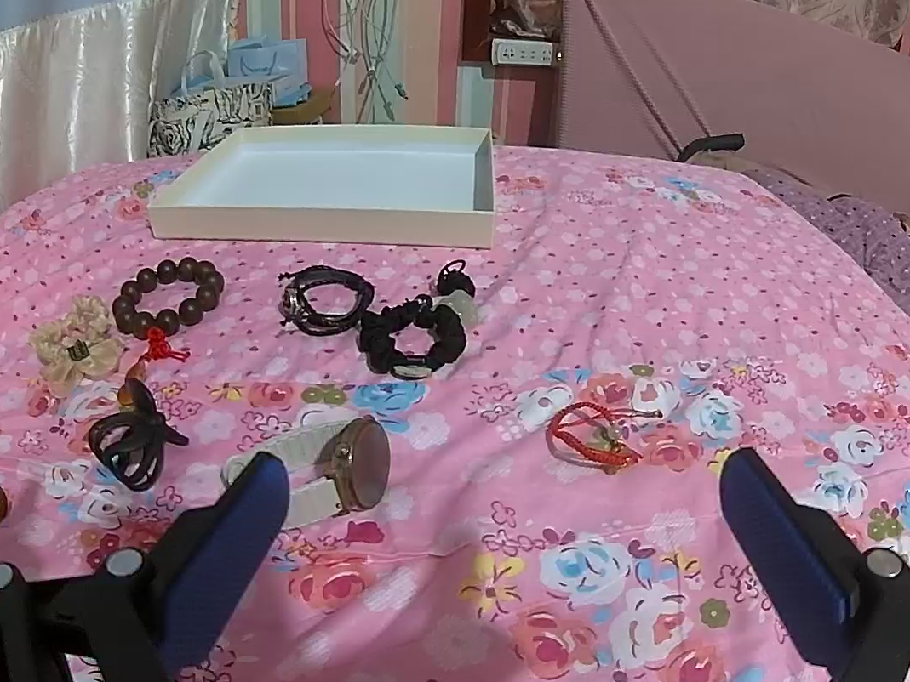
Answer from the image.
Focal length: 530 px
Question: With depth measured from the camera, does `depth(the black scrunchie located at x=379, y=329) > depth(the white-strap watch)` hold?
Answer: yes

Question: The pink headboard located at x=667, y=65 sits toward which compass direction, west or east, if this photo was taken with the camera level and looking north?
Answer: east

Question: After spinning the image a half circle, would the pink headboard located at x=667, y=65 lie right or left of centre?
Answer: left

